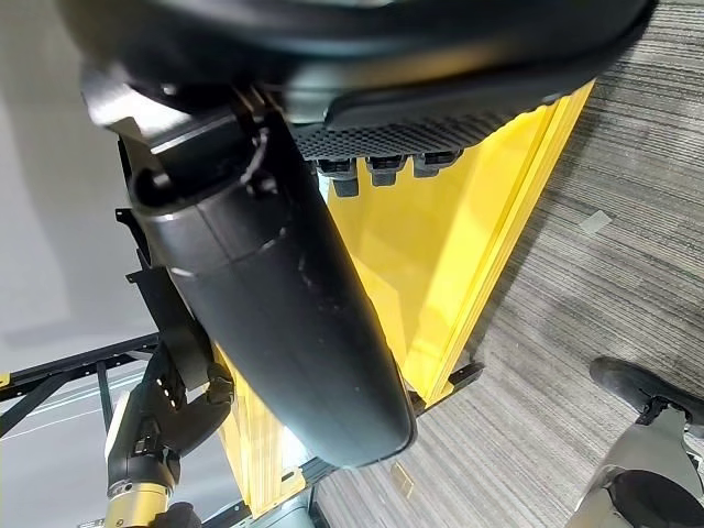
Question: Depth reading at pixel [606, 491]?
Answer: 33.6 cm

Question: Which one's nearer, pixel [517, 336] or pixel [243, 212]?
Answer: Pixel [243, 212]

Question: Straight-line distance, pixel [380, 377] to pixel [557, 305]?
Answer: 69.9 cm

